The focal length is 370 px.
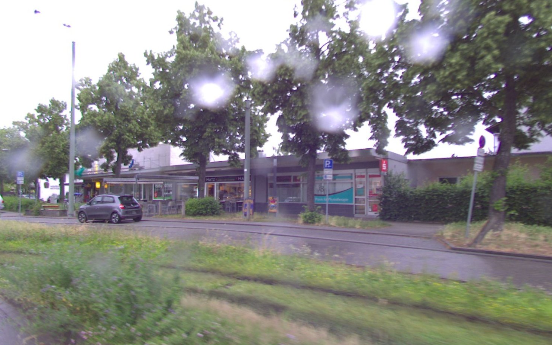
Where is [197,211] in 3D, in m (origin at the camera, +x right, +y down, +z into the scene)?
(-4.85, 2.33, 22.73)

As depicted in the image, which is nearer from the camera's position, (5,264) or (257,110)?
(5,264)

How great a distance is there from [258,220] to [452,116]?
1097cm

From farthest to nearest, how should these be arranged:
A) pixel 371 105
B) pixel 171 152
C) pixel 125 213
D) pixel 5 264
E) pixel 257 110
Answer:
pixel 171 152 > pixel 257 110 > pixel 125 213 > pixel 371 105 > pixel 5 264

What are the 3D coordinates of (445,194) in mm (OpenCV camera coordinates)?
(8278, 1071, 18002)

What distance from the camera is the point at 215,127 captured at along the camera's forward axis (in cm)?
2128

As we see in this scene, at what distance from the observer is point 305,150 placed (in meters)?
16.9

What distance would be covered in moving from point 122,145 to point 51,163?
13.2 m

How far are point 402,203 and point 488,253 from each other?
9720mm

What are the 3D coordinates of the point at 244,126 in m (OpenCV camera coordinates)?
(-1.95, -2.75, 23.23)

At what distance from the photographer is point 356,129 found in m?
19.0

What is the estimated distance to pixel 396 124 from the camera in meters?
15.6

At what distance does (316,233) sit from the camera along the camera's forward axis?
14587 mm

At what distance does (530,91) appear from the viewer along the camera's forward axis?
13641 millimetres

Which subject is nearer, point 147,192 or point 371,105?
point 371,105

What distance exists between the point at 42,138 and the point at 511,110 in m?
41.5

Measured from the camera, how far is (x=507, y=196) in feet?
40.6

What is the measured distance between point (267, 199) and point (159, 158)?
15.1 meters

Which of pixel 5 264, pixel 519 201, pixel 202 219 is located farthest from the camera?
pixel 202 219

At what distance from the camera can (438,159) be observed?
71.7ft

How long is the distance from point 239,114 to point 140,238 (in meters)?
13.5

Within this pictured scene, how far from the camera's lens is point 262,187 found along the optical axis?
2783 cm

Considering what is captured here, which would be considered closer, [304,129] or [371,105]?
[371,105]
